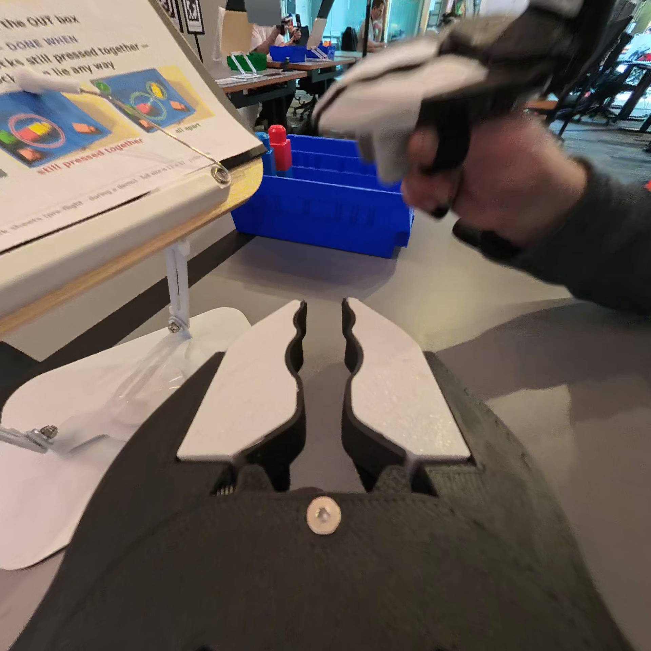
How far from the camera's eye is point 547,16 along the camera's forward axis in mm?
164

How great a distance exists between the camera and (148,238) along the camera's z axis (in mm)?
153

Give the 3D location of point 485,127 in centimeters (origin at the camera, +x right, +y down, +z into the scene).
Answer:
(10.2, -12.6, 17.4)

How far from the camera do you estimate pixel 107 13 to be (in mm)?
163

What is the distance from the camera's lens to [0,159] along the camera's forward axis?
11.9 cm

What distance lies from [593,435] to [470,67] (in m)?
0.303

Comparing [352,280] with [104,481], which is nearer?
[104,481]

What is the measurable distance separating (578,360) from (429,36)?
332 mm

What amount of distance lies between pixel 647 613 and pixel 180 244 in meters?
0.386

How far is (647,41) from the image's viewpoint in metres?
4.086

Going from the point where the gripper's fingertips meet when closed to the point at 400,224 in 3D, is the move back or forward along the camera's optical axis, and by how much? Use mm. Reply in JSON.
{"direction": "forward", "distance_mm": 232}

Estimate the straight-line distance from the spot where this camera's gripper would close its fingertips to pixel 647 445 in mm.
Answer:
317

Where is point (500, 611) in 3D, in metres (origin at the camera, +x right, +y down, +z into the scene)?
(0.025, 0.041, 0.039)

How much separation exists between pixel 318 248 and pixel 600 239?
327mm

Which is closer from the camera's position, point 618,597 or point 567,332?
point 618,597

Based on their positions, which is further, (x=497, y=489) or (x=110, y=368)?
(x=110, y=368)

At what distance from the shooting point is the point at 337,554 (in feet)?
0.146

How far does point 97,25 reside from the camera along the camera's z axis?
0.520 ft

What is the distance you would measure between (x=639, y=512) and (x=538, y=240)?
0.223 m

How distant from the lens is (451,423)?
0.229 ft

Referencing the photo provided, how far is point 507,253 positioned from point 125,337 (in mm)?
416

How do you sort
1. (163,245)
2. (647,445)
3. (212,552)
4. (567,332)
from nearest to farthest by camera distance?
(212,552)
(163,245)
(647,445)
(567,332)

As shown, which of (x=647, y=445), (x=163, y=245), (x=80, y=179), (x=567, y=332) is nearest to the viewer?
(x=80, y=179)

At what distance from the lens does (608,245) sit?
0.229 meters

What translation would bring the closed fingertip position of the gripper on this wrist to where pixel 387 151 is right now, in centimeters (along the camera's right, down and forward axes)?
(4.0, -10.0, 3.1)

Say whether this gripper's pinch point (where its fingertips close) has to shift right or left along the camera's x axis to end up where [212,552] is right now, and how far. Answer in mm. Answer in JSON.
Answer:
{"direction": "left", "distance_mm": 18}

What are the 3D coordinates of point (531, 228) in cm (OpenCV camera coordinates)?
(17.4, -8.2, 23.1)
